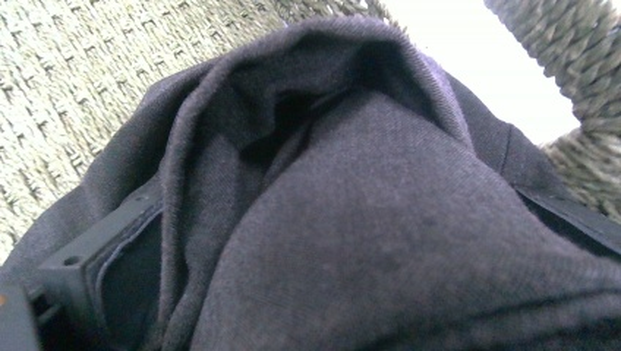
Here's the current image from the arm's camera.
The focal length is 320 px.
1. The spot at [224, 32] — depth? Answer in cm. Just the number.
18.2
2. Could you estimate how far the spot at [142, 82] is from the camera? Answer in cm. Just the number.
16.8
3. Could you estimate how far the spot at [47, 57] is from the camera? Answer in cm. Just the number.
16.3
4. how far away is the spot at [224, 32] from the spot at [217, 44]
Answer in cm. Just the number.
0.9
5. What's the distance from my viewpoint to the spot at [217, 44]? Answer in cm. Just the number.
18.0
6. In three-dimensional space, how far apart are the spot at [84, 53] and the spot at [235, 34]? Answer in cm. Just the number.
8.0
